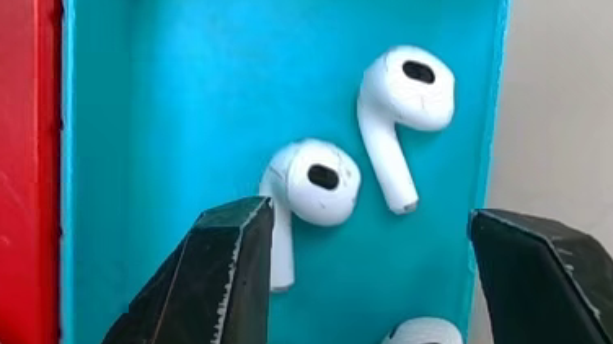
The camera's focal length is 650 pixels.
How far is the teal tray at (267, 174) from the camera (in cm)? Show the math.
Actual size ≈ 8.1 cm
Opposite edges: (63, 152), (486, 198)
Size in the image = √((486 - 63)² + (198 - 152)²) = 425 px
Depth = focal length × actual size / size in the image = 650 × 8.1 / 425 = 12.4 cm
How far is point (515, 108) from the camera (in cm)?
13.0
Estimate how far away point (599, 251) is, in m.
0.078
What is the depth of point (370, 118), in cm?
12.5
